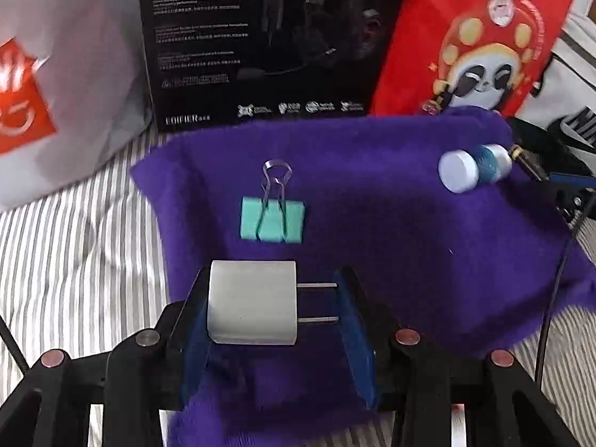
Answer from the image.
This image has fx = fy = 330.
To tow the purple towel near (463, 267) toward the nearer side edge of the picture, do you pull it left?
no
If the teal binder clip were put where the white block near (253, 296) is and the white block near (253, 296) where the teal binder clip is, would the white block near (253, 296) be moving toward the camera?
no
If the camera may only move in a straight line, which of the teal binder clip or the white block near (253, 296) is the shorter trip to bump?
the white block
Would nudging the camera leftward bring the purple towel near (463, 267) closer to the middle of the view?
no
